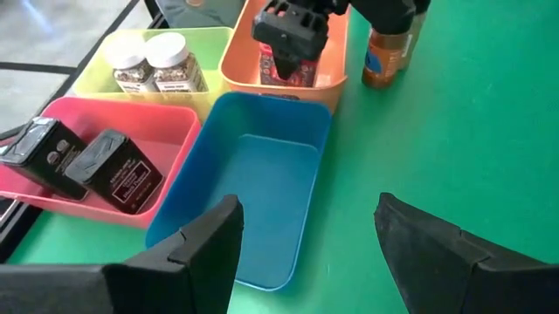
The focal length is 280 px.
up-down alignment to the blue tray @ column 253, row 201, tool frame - down by 98 mm
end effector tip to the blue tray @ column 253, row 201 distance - 217 mm
